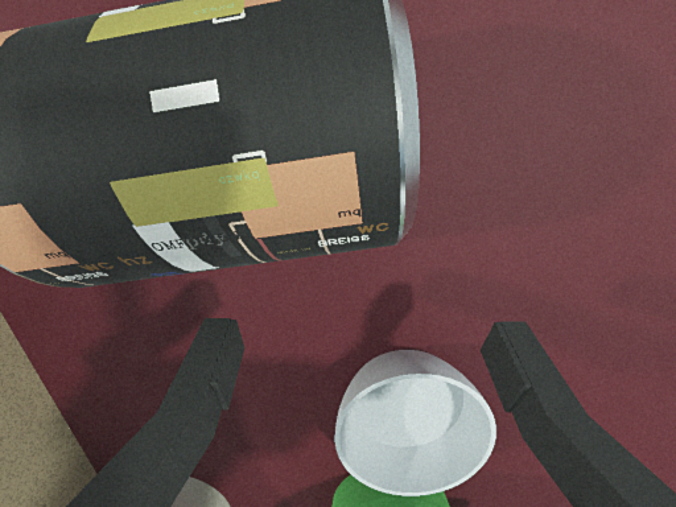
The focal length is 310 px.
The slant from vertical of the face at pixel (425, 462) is 15 deg.
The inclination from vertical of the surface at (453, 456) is 13 deg.
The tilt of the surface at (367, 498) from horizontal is 86 deg.
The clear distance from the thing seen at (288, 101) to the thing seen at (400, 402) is 6 centimeters.
